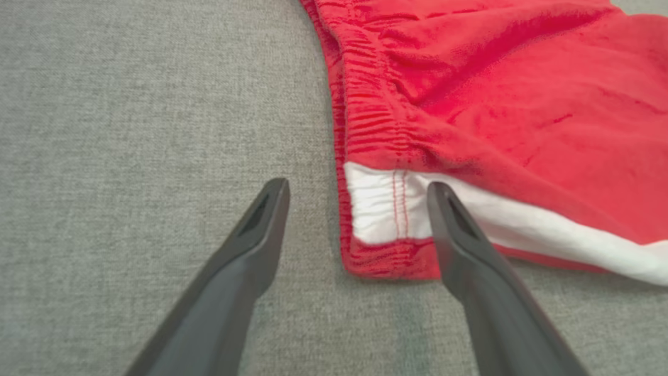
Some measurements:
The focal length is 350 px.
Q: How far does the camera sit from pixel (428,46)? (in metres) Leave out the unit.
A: 0.148
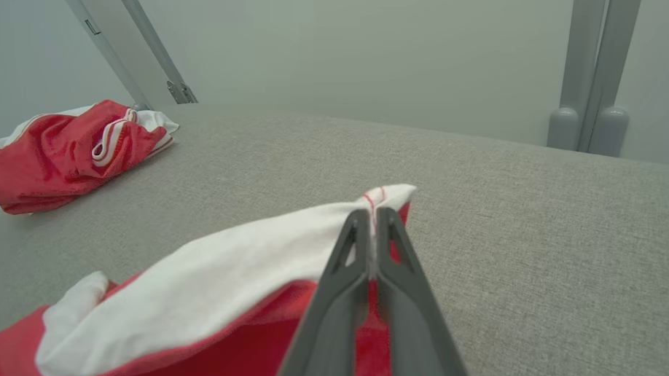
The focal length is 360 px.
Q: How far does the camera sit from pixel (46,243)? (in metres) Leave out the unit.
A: 0.335
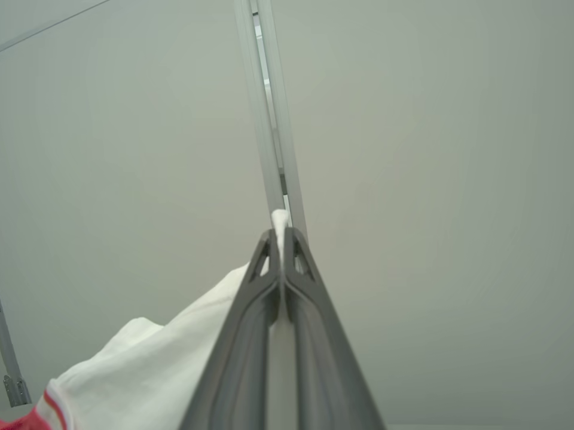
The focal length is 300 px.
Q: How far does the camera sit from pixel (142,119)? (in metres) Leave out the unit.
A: 0.518
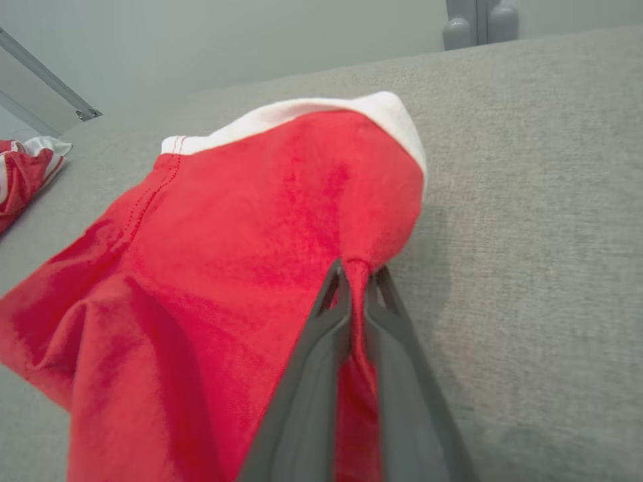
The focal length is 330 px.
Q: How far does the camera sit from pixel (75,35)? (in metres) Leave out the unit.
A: 0.633
